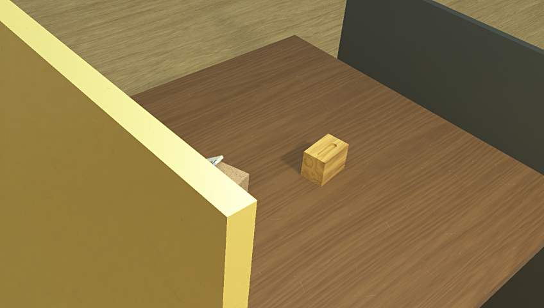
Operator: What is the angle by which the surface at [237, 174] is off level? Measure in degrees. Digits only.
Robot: 0
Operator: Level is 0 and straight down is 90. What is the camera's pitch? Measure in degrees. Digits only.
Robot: 38
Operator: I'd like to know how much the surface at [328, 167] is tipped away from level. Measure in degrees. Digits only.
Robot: 90
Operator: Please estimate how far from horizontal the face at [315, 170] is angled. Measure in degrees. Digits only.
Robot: 90
